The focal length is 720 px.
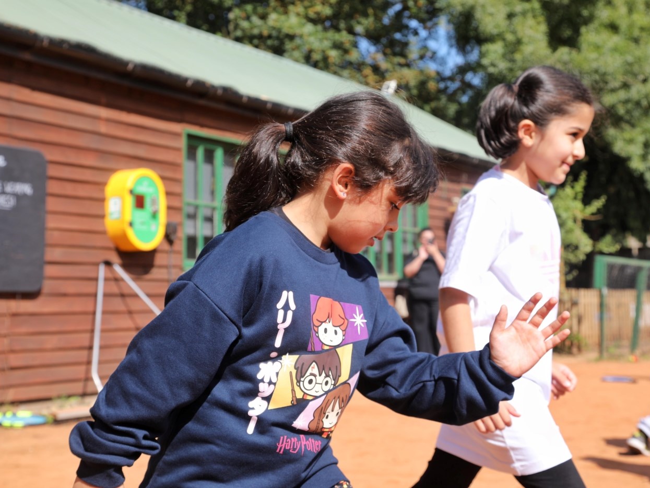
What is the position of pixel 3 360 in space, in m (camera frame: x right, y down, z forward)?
(-2.96, 1.07, 6.68)

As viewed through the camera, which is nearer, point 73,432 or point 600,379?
point 73,432

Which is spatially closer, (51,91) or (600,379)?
(51,91)

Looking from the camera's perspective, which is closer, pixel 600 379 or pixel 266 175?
pixel 266 175

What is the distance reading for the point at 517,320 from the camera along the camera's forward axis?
186cm

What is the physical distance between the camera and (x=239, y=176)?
2.02 metres

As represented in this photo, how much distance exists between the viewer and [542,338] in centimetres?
188

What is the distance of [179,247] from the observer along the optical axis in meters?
8.48

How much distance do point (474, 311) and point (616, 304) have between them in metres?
13.0

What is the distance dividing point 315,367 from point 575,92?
1.54 meters

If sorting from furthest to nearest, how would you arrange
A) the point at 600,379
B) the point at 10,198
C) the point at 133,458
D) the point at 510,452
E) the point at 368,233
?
the point at 600,379
the point at 10,198
the point at 510,452
the point at 368,233
the point at 133,458

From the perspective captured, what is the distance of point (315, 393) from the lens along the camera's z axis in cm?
181

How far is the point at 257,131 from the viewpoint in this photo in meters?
2.08

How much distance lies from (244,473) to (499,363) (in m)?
0.69

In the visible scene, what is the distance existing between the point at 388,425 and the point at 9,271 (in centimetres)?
384

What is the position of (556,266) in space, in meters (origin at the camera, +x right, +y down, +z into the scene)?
(0.84, 0.08, 2.63)

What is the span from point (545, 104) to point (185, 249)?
21.5 feet

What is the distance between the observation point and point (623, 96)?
17.6 metres

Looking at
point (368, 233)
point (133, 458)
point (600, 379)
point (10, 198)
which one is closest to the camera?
point (133, 458)

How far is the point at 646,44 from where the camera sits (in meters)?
18.0

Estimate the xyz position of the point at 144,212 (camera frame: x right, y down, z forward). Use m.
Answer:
(-1.94, -0.33, 7.76)

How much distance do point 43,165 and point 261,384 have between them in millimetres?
5967

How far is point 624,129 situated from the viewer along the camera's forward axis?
18282 millimetres
